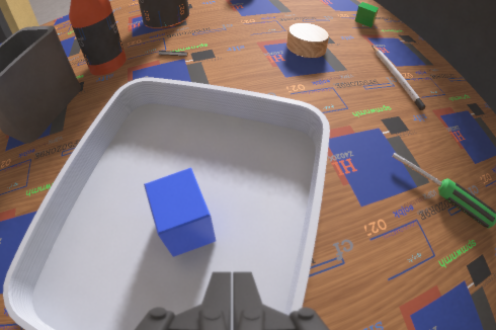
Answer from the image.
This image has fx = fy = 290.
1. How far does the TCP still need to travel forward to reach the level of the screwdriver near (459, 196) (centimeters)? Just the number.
7.6
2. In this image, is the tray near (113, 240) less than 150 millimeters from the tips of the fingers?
yes
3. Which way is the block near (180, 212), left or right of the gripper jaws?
left
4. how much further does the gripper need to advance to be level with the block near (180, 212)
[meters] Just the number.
0.045
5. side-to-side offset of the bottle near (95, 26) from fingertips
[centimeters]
left: 13.7
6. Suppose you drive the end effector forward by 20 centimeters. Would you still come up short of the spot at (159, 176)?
no
